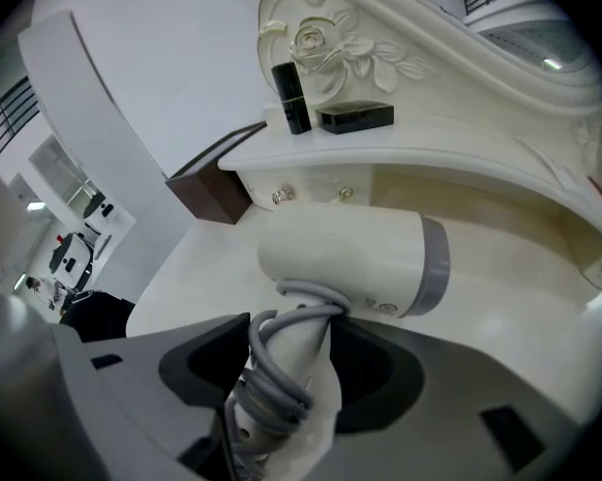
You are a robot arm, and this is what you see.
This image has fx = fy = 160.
The distance between the lens and the point at (244, 110) is 9.6 inches.
From where the picture was taken, the point at (361, 338) is about 2.5 inches away.
In this photo, of the point at (278, 342) and the point at (156, 245), the more distant one is the point at (156, 245).
In camera coordinates, the point at (307, 343) has a depth of 3.0 inches.
